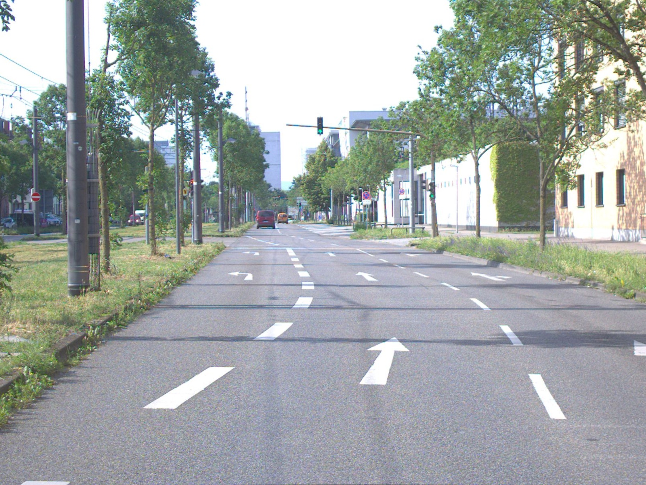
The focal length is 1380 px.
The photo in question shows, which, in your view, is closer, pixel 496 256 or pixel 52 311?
pixel 52 311

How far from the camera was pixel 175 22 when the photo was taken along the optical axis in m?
29.3

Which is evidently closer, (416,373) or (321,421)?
(321,421)

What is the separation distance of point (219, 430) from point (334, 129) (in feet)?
184

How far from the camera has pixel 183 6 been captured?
29.1 m

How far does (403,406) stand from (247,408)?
1300mm

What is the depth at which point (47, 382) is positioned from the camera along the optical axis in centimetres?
1194

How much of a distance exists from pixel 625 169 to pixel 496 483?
53.1 m

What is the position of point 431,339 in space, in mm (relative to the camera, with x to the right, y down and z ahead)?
(1398, 1239, 17780)

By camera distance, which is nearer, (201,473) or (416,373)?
(201,473)

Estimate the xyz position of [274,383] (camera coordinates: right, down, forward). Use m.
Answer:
(-0.45, 1.30, 12.87)

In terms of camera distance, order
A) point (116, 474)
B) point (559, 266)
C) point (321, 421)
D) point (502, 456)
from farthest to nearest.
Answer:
point (559, 266)
point (321, 421)
point (502, 456)
point (116, 474)

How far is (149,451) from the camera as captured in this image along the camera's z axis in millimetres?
9234

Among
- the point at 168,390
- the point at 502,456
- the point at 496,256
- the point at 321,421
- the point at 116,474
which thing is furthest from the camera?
the point at 496,256

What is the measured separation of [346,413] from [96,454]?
250cm

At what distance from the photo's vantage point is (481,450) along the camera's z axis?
30.4 ft

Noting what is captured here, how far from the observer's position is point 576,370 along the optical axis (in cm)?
1427

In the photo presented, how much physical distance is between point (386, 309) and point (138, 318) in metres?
5.03

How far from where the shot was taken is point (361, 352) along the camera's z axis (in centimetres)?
1579

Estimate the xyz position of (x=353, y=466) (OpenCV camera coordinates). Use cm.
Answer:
(19, 139, 865)

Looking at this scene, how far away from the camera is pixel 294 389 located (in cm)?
1249

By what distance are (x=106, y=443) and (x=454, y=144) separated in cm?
5947

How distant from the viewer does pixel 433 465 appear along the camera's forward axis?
864cm
